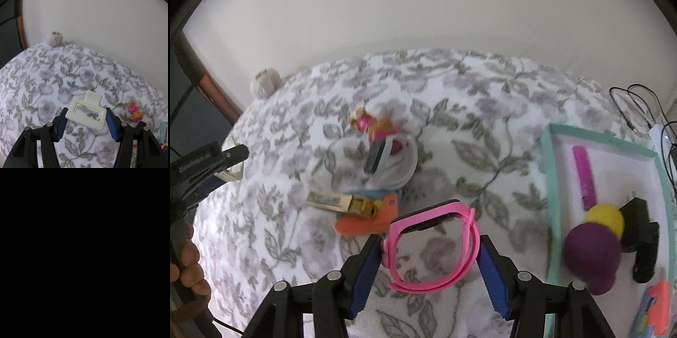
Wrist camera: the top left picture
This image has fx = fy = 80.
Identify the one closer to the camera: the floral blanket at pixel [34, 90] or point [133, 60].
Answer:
the floral blanket at pixel [34, 90]
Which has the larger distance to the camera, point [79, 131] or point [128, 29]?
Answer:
point [128, 29]
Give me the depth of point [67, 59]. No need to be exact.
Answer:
36 cm
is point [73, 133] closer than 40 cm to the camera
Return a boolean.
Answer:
true
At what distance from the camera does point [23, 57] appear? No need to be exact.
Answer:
37 cm
